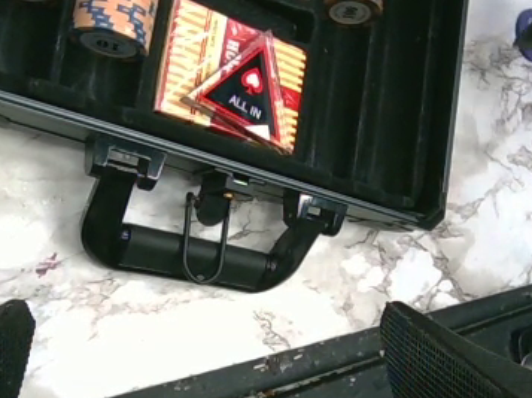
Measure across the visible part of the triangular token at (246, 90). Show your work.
Actual size ≈ 5.0 cm
Opposite edges: (225, 65), (282, 132)
Size in the image = √((282 − 225)² + (132 − 65)²) = 88 px
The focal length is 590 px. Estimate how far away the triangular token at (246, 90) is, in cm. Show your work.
Depth = focal length × actual size ÷ size in the image = 590 × 5.0 ÷ 88 = 33.5 cm
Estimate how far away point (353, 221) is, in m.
0.413
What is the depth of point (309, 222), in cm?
34.1
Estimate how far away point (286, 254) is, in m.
0.351
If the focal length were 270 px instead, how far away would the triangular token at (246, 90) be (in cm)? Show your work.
Depth = focal length × actual size ÷ size in the image = 270 × 5.0 ÷ 88 = 15.3 cm
